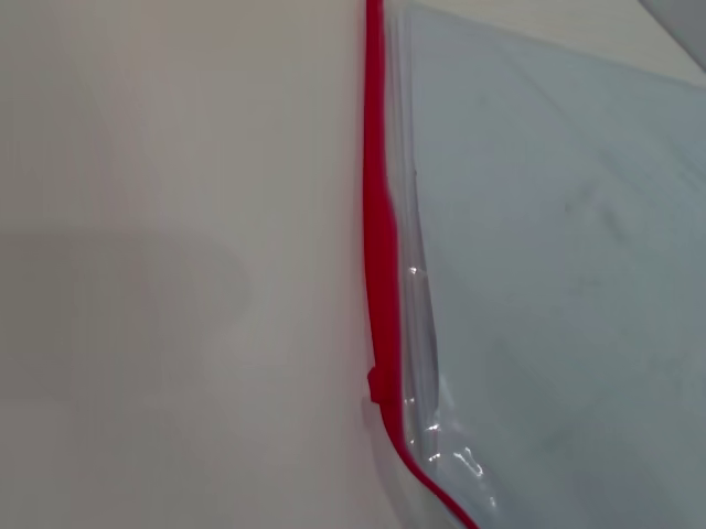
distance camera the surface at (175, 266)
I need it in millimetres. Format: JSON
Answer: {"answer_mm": 217}
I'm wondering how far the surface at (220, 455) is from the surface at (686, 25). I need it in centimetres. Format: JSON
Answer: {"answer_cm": 37.2}
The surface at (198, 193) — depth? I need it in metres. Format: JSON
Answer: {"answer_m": 0.236}
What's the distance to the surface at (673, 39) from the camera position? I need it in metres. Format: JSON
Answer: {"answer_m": 0.405}
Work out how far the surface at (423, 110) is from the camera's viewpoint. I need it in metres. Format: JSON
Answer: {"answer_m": 0.304}
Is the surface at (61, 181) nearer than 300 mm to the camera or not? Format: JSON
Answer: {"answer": true}
